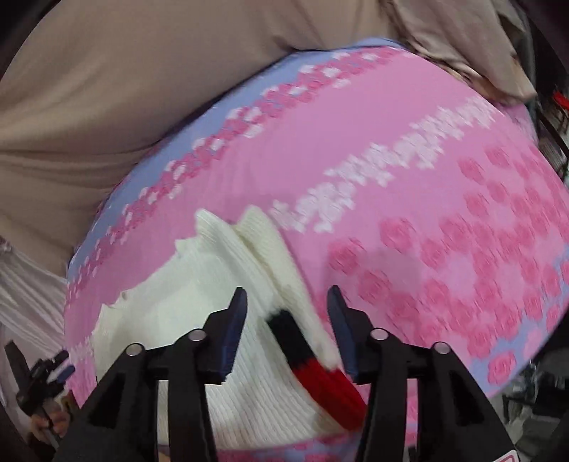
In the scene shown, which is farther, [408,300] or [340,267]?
[340,267]

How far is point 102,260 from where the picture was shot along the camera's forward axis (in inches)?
17.73

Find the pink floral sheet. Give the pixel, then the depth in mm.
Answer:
(408, 149), 233 mm

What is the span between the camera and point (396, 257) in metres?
0.196

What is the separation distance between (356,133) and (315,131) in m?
0.065

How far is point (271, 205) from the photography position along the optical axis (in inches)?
11.03

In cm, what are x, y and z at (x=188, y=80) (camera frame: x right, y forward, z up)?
(-24.0, 39.6, 39.2)

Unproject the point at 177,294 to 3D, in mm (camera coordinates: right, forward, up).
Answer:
(-154, 277, -81)

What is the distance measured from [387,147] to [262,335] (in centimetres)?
26.9

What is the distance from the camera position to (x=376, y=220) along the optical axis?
0.218m

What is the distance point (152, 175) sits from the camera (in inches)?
18.66

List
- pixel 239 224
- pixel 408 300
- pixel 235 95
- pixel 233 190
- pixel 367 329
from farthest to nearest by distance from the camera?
pixel 235 95
pixel 233 190
pixel 239 224
pixel 408 300
pixel 367 329

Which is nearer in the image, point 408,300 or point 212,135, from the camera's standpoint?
point 408,300

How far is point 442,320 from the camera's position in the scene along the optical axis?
0.153 meters

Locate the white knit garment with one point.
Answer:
[199,320]

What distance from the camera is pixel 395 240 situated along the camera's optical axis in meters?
0.202

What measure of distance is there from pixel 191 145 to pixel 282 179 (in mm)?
293

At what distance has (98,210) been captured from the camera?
64.3 centimetres

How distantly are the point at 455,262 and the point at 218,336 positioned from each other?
21.4cm
